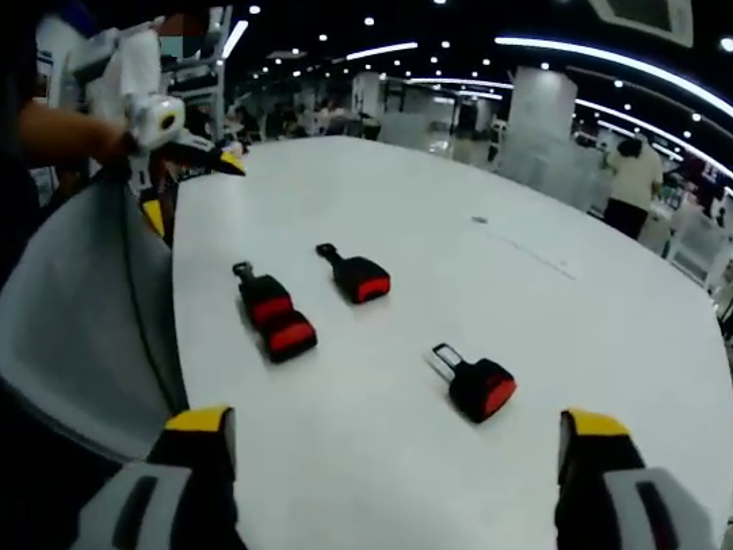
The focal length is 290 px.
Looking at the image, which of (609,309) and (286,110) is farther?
(286,110)

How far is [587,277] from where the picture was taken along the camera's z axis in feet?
1.443

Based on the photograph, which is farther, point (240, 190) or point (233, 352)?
point (240, 190)

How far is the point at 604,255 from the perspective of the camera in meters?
0.543

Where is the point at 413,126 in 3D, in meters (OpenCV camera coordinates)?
(0.357, -1.177, 2.034)

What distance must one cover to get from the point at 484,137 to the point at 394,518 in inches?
220.65

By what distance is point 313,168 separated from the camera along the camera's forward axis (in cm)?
94.2

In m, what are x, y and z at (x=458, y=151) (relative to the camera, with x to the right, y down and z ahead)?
(1.696, -2.358, 4.858)

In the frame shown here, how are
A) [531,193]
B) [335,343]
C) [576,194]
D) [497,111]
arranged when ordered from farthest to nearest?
1. [497,111]
2. [576,194]
3. [531,193]
4. [335,343]

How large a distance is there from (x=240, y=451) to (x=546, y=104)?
217.04 inches

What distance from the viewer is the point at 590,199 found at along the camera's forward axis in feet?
3.892

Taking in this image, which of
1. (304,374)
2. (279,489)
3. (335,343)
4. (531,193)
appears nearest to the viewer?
(279,489)

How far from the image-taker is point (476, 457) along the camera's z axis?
0.186 m

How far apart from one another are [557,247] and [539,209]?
0.291 meters

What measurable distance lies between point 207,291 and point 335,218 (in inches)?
11.61

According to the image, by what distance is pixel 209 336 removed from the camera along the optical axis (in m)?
0.285

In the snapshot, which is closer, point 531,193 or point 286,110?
point 531,193

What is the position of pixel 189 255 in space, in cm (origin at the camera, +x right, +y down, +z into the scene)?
(-31.0, -3.8, 43.1)

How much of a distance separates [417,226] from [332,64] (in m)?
6.226

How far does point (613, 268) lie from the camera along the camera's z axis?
0.485 meters

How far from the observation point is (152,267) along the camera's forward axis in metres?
0.343

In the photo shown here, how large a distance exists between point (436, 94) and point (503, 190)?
17.716 feet

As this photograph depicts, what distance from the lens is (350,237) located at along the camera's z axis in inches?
19.54
